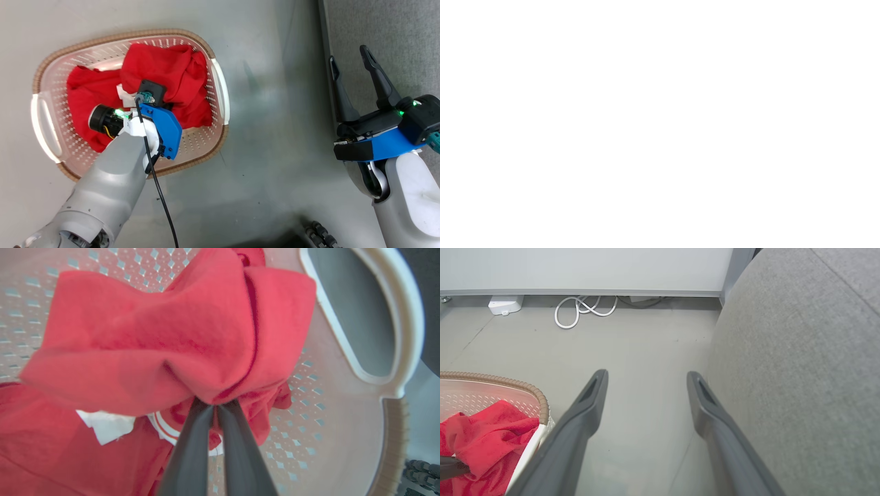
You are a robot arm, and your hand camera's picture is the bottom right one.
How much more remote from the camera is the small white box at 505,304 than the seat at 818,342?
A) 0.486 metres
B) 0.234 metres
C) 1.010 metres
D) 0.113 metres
A
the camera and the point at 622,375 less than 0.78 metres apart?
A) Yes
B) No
A
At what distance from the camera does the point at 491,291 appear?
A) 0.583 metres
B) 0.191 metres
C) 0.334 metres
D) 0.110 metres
A
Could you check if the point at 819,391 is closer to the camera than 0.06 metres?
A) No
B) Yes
A
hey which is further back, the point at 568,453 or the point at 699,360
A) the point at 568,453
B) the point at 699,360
B
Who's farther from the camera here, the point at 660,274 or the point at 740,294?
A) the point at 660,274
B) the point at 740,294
A
